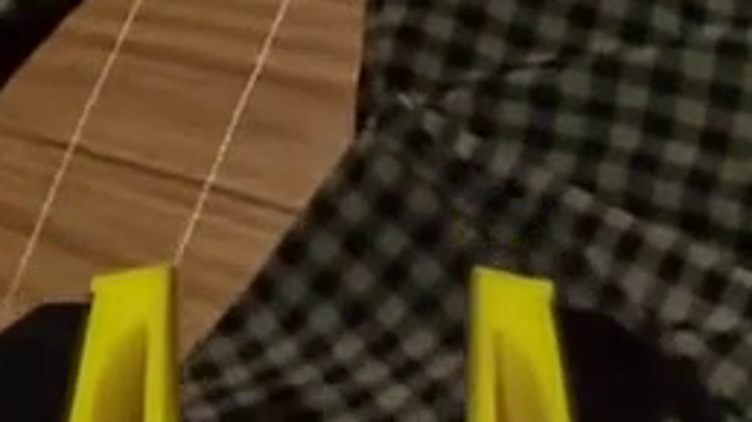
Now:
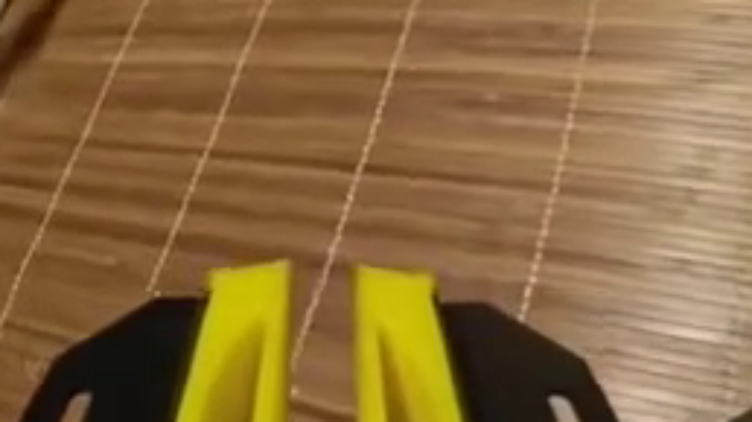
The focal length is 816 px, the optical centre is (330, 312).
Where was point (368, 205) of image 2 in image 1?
[298, 26]
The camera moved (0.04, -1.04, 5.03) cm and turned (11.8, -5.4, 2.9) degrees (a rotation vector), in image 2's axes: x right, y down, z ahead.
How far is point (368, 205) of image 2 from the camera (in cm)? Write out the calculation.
In image 1: (298, 26)
Lens distortion: too large to triangulate
Depth by eye ~ 28.6 cm
